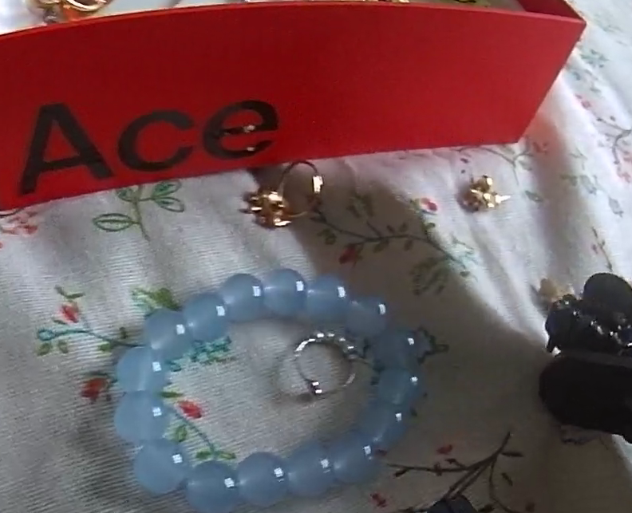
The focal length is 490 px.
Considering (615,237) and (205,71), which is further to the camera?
(615,237)

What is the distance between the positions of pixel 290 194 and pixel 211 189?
0.075ft

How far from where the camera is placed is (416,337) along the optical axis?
152 mm

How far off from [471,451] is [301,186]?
0.291ft

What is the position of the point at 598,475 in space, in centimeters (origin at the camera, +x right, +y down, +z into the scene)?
(7.5, 5.2, 13.0)

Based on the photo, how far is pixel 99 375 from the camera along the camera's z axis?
12.3 centimetres

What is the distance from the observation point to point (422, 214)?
16.6 centimetres

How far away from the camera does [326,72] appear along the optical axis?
0.494ft

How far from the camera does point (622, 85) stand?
0.926 ft

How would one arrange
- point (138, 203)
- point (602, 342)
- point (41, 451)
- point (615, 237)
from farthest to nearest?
point (615, 237) > point (138, 203) > point (602, 342) > point (41, 451)

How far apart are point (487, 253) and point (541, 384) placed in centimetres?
4.6

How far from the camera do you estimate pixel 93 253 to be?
142 mm

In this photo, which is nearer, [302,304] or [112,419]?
[112,419]

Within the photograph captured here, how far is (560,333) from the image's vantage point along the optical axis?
0.459 feet

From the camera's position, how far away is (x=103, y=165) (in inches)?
5.84

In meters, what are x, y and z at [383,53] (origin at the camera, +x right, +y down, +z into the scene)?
(0.019, -0.055, 0.151)

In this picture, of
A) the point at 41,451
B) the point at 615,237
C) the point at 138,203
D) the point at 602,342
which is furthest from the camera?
the point at 615,237

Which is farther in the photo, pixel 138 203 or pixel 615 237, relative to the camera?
pixel 615 237

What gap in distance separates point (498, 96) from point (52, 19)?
0.137 meters

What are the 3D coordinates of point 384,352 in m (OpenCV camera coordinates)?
(0.018, 0.024, 0.149)

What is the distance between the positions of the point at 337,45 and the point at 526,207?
8.8 cm

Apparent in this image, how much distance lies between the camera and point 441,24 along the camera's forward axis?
14.8cm

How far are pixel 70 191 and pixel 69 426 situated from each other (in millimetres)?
68
